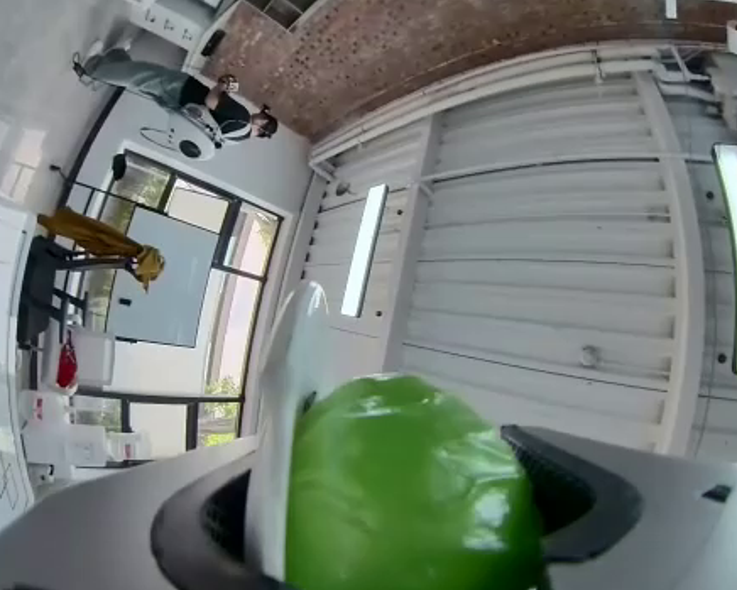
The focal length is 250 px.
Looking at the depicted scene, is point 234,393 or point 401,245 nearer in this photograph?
point 401,245

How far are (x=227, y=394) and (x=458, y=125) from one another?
4.127 meters

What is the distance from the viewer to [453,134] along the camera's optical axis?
7.130 feet

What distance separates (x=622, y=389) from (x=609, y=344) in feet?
0.891

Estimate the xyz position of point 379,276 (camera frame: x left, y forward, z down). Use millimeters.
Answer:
(-101, 2369, -174)

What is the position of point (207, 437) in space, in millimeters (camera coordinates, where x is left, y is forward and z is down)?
(2176, 2840, 1819)

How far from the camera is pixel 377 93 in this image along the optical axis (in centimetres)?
233.1

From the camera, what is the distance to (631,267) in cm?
103.4

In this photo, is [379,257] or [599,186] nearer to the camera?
[599,186]

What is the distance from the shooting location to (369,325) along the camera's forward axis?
2.323 metres

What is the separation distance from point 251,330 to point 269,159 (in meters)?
2.236

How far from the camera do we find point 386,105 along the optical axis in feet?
7.918

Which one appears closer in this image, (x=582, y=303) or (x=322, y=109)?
(x=582, y=303)

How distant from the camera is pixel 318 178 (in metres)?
3.442

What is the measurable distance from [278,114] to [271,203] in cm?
117.6

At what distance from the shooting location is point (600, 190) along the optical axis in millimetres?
1219

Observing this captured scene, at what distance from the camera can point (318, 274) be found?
310.8cm

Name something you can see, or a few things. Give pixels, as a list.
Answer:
- vegetable (413,545)
